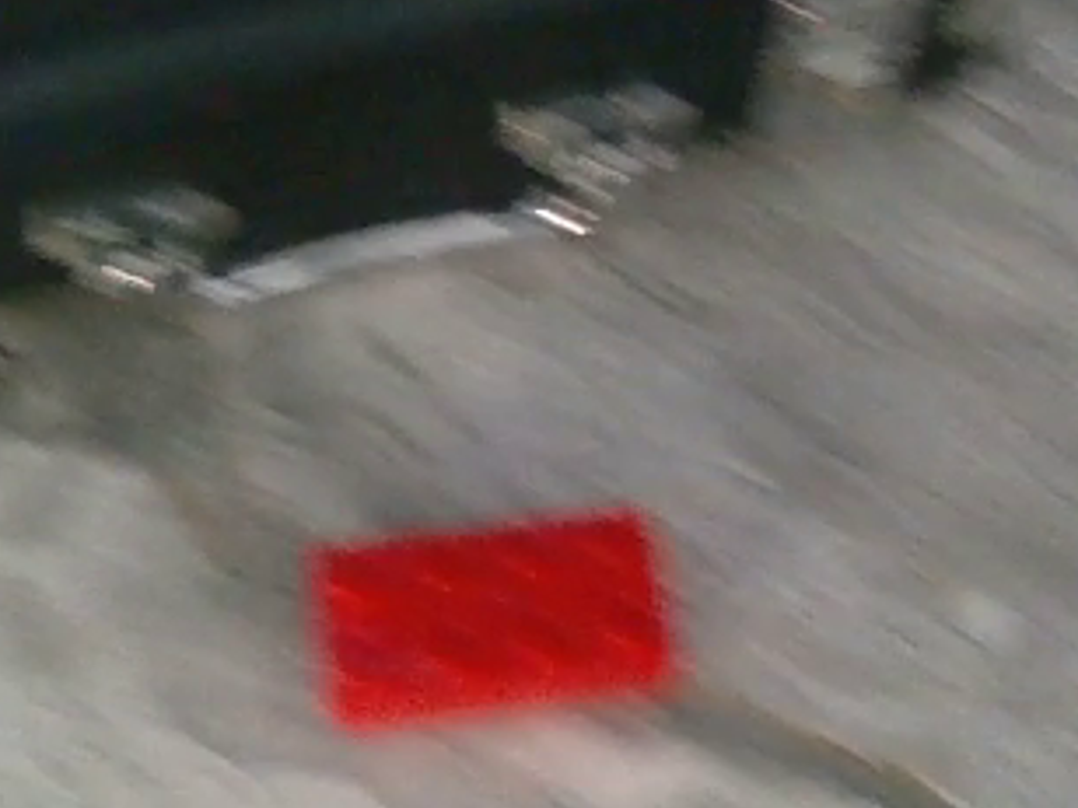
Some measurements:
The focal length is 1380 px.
[INFO] the small red block at (x=491, y=617) real-world length: 6 centimeters
